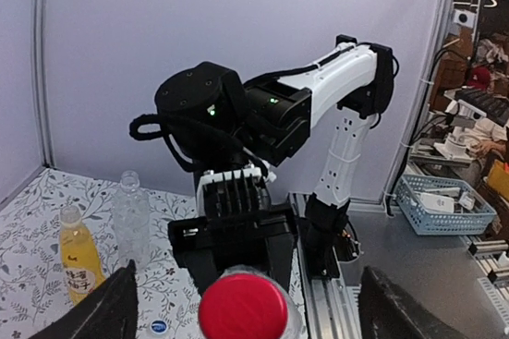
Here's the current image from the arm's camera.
left or right of the gripper, the orange-filled bottle near (x=80, y=260)?
Left.
How much should the claw move across and up or down to aim at the red cap near (x=243, y=308)? (in millimeters)
Left by 2 millimeters / down by 4 millimeters.
By how much should the gripper move forward to bring its tips level with the orange-filled bottle near (x=80, y=260)? (in millimeters)
184 millimeters.
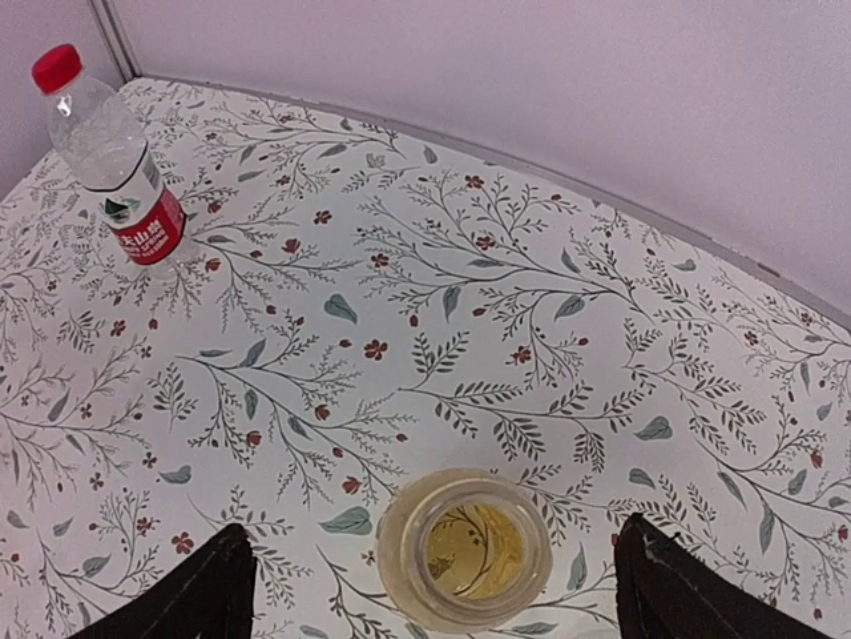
left or right of the gripper, the red-and-white label near (x=146, y=218)?
Left.
How much should the claw move across and up or down to aim at the red cap near (x=67, y=69)? (in millimeters)
Left by 216 millimeters / up by 143 millimeters.
By how much should the gripper move forward to bring its tips level with the red cap near (x=67, y=69)? (in millimeters)
168 millimeters.
